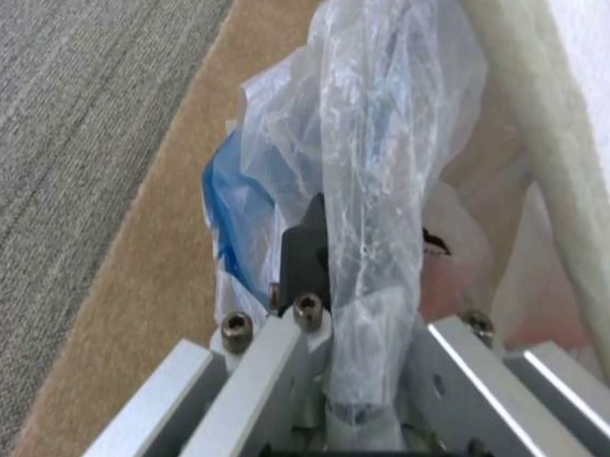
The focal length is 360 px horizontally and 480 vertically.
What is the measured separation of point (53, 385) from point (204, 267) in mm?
168

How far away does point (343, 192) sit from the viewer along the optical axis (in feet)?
0.343

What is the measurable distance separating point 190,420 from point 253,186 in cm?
10.7

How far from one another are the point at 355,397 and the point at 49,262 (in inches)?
15.88

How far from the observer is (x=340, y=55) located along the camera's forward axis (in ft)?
0.367

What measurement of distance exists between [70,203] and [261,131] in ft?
1.133

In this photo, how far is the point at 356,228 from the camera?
0.334 feet

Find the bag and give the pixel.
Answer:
[379, 178]

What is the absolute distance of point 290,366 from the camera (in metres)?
0.082

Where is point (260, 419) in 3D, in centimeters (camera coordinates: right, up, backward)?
(-0.9, -2.8, -6.9)

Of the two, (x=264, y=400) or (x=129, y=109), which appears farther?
(x=129, y=109)

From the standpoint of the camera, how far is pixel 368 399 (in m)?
0.091

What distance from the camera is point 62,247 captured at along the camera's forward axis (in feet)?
1.252

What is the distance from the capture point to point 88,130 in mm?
439

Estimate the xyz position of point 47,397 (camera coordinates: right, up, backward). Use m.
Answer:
(-0.245, -0.121, -0.329)

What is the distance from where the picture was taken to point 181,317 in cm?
38.8

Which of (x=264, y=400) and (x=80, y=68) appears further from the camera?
(x=80, y=68)

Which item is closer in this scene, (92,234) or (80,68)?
(92,234)
